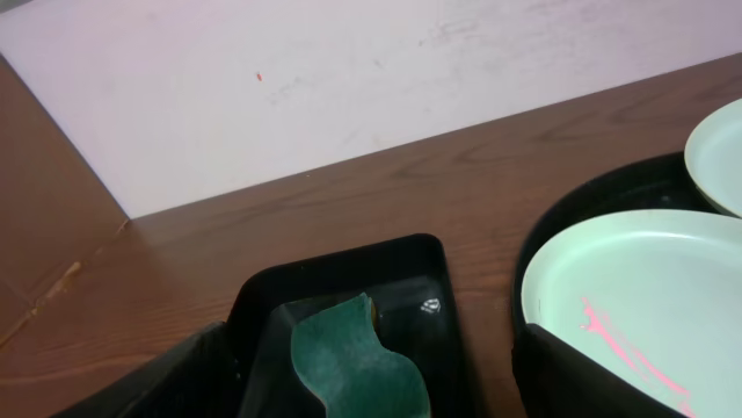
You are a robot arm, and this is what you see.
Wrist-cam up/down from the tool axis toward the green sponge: down
